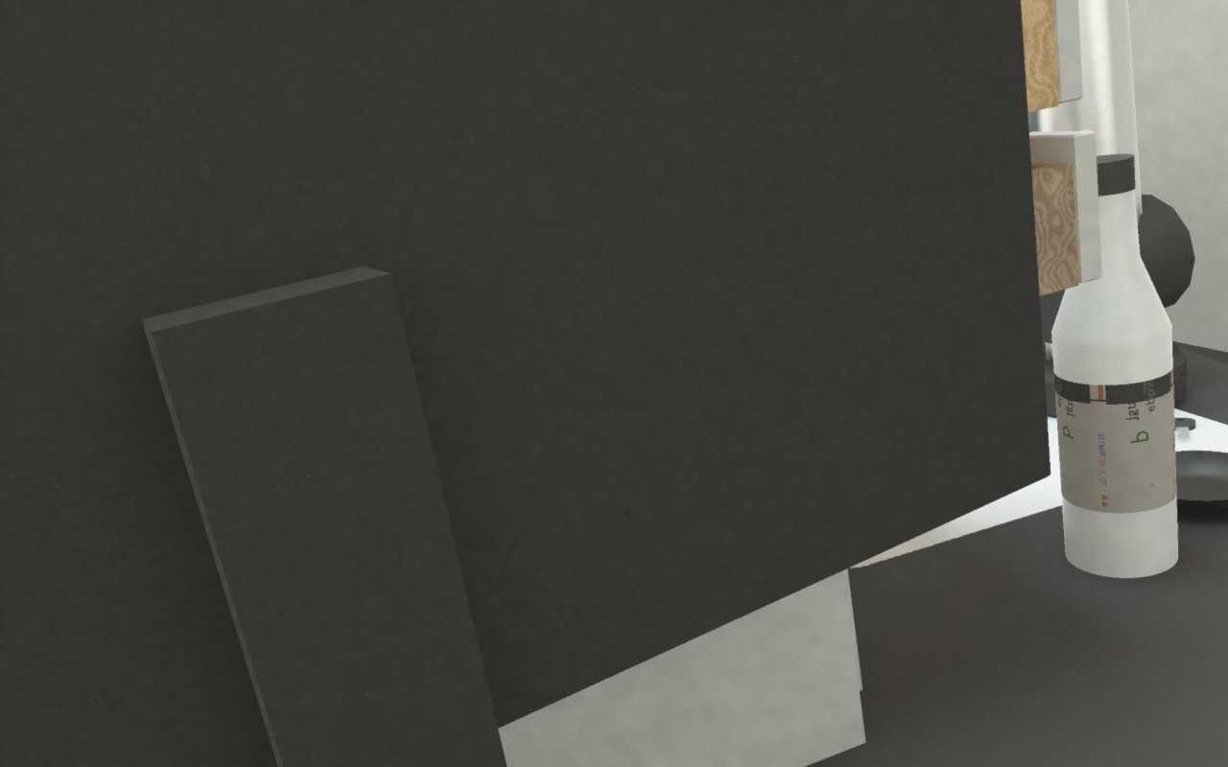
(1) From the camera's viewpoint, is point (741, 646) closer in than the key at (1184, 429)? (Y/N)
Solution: Y
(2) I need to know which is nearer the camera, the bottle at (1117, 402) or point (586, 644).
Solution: point (586, 644)
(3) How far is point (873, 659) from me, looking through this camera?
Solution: 22.0 in
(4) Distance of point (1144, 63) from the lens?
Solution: 133.7 in
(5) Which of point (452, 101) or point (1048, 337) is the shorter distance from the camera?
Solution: point (452, 101)
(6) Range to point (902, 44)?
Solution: 13.8 in
